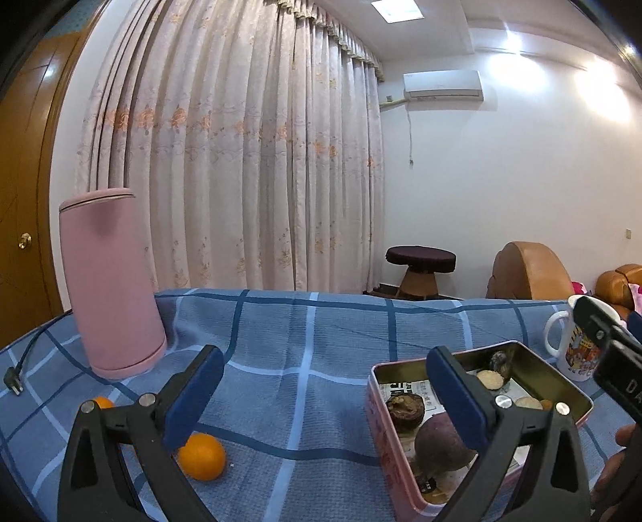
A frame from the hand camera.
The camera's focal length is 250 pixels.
If I drew a straight line from the point at (422, 255) to the point at (360, 169), how long would it be?
A) 0.5 feet B) 1.7 feet C) 1.0 feet D) 3.0 feet
D)
Range to the point at (392, 77)?
A) 6.5 feet B) 10.4 feet C) 16.7 feet D) 4.1 feet
A)
Camera-to-point at (360, 169) range?
A) 3.4 feet B) 6.6 feet
B)
What depth would a depth sensor at the camera report for the point at (422, 255)?
A) 3.1 feet B) 6.2 feet
B)
Would you say the point at (349, 121) lies more than 8.5 feet from where the camera is?
A) No B) Yes
A)
Who's farther from the camera here, the point at (384, 211) or the point at (277, 322)?
A) the point at (277, 322) B) the point at (384, 211)
B)
Distance of the point at (449, 264) from the lens?
A) 10.7 feet B) 6.0 feet C) 3.3 feet
B)
